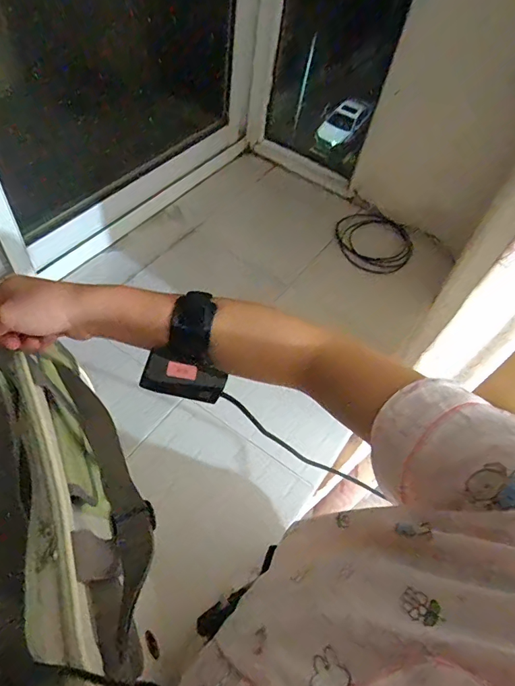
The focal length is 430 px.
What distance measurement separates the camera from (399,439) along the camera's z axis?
0.977 ft

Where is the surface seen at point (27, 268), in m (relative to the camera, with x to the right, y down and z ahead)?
(-0.378, -0.122, 0.695)

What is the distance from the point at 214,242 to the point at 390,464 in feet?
2.393

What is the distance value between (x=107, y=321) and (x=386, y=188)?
0.744 m

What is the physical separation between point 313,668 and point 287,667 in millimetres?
21

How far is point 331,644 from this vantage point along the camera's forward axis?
0.237m

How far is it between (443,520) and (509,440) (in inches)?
2.39

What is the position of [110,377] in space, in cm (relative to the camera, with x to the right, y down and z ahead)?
(-23.5, 5.5, 67.0)

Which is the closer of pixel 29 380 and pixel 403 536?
pixel 403 536

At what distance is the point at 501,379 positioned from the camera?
132.0cm

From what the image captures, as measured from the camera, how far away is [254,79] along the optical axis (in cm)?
96.6

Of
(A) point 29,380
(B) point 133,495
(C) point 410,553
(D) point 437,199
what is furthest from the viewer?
(D) point 437,199

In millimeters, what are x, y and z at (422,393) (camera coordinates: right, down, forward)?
(116, 36, 304)

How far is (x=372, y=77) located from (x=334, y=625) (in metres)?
0.895

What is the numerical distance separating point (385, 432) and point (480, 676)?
15.0 centimetres

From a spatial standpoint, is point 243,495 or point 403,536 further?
point 243,495

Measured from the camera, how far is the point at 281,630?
0.919ft

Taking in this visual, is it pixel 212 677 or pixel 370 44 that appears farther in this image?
pixel 370 44

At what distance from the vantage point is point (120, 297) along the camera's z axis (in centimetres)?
36.9

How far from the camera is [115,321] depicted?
369 millimetres

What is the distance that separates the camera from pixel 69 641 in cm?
28.1

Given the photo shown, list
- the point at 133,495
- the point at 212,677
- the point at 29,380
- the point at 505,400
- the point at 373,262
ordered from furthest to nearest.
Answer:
1. the point at 505,400
2. the point at 373,262
3. the point at 133,495
4. the point at 29,380
5. the point at 212,677

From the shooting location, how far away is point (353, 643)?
0.749 feet
